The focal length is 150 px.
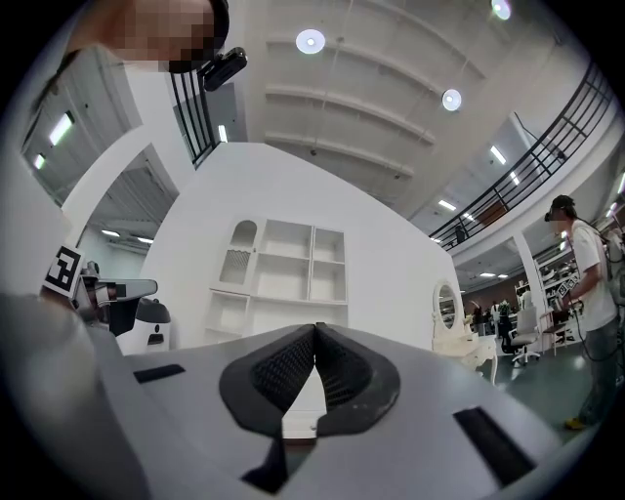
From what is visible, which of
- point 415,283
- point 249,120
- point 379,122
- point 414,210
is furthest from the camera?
point 414,210

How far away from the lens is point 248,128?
9.366 feet

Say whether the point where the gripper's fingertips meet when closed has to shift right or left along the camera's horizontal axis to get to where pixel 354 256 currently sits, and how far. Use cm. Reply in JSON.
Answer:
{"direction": "right", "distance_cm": 40.8}

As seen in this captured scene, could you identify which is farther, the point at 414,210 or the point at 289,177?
the point at 414,210

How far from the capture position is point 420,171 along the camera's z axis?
14.752 feet

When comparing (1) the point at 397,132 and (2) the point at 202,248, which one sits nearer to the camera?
(2) the point at 202,248

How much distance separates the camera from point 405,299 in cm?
135.6

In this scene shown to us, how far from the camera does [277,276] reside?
1220 millimetres

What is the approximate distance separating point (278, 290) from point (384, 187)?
19.717 feet

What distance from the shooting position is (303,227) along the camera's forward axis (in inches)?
49.01

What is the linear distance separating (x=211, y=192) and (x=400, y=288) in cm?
236.7

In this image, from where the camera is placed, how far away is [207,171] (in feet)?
5.258

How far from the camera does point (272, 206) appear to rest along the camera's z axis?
59.38 inches

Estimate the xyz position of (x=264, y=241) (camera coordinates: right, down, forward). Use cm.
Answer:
(-41.1, -7.3, 118.0)

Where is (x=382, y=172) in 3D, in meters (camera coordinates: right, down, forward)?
(2.572, -2.939, 4.867)

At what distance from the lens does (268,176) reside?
171.7 centimetres

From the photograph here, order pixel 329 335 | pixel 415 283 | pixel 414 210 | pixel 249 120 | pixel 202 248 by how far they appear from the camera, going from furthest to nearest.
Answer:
pixel 414 210 → pixel 249 120 → pixel 415 283 → pixel 202 248 → pixel 329 335

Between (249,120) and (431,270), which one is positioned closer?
(431,270)

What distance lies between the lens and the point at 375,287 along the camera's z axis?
134.1 centimetres

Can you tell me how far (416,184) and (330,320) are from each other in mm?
6157

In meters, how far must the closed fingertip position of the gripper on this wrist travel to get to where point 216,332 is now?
1.190

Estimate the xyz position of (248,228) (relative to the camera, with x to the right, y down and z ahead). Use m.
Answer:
(-0.541, -0.186, 1.154)

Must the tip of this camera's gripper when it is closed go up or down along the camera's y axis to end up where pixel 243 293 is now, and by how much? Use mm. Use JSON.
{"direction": "down", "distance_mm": 225}

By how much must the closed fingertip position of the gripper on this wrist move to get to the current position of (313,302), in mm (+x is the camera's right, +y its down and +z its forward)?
(8, 297, 856)

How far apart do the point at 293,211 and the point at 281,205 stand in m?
0.148

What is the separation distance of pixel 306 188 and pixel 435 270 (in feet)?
6.558

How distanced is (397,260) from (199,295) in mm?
1988
